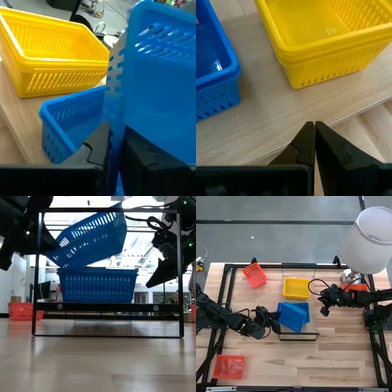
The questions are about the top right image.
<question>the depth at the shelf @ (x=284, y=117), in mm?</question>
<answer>174 millimetres</answer>
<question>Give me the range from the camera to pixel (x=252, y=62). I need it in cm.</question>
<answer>20.9 centimetres</answer>
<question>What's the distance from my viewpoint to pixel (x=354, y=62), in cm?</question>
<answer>17.5 centimetres</answer>
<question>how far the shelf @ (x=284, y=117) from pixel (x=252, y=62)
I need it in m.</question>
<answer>0.080 metres</answer>
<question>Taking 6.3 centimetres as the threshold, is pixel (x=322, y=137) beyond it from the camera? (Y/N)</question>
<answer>Y</answer>
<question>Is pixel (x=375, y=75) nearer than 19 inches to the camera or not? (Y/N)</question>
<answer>Y</answer>
